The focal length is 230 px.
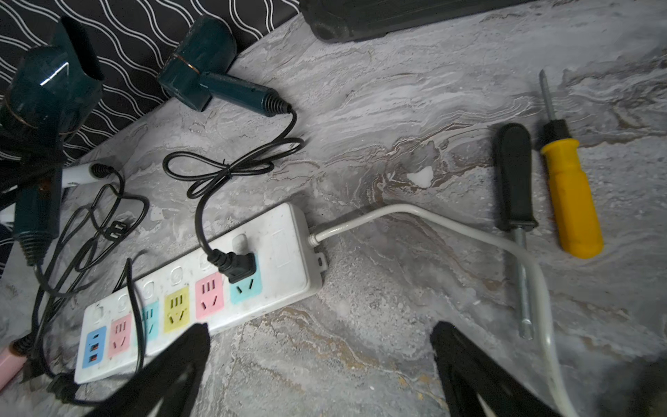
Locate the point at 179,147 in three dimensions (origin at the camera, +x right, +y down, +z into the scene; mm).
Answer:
(-228, -84, 371)

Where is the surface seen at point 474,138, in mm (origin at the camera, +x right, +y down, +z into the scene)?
(128, -52, 197)

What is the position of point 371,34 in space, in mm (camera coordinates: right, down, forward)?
(56, -182, 268)

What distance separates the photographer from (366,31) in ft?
0.863

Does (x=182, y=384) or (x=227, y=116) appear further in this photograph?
(x=227, y=116)

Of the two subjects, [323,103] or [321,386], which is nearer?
[321,386]

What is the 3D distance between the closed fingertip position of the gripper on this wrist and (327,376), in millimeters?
120

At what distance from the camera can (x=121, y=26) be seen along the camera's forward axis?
38.4cm

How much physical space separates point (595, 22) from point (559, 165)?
137mm

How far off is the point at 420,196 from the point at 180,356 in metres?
0.188

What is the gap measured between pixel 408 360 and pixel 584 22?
29.5 centimetres

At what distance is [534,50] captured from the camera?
0.203 metres

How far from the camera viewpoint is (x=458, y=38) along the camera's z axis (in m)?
0.236

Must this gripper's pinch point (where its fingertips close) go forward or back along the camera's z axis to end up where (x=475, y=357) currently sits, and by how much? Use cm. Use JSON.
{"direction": "back", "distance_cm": 2.2}

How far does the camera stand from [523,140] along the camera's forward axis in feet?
0.544

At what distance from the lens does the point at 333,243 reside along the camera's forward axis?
0.722ft

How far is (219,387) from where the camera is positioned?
81 millimetres

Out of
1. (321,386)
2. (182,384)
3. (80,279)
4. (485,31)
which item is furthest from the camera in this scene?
(80,279)

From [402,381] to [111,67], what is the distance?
2.044 ft

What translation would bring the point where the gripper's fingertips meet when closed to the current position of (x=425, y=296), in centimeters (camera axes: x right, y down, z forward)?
(7.3, 1.4, 8.2)

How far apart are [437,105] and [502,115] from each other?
0.052 m

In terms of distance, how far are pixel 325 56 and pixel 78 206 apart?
1.692ft

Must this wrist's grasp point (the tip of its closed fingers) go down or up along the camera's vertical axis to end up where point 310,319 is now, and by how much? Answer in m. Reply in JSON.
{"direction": "down", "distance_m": 0.044}

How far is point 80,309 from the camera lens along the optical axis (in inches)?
13.23

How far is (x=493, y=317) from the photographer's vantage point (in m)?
0.157

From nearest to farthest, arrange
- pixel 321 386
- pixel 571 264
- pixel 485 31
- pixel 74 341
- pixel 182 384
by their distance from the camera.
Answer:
pixel 182 384 < pixel 571 264 < pixel 321 386 < pixel 485 31 < pixel 74 341

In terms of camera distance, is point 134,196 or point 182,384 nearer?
point 182,384
